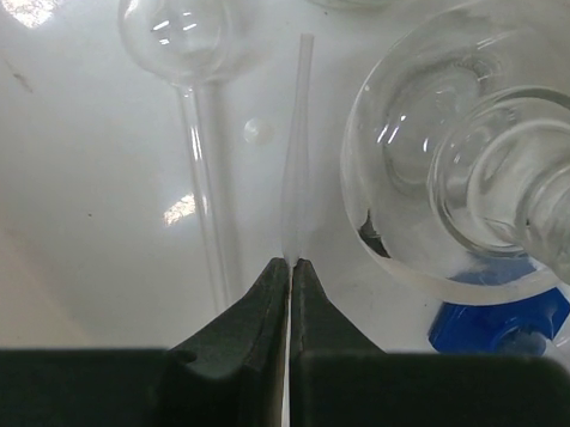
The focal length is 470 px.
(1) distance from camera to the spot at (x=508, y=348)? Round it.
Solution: Its depth is about 17 centimetres.
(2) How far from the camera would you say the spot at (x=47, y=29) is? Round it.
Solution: It's roughly 15 centimetres from the lens.
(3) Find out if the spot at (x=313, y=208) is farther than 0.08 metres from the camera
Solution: yes
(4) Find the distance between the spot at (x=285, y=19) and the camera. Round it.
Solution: 14 centimetres, roughly.
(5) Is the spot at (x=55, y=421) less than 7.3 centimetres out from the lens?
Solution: yes
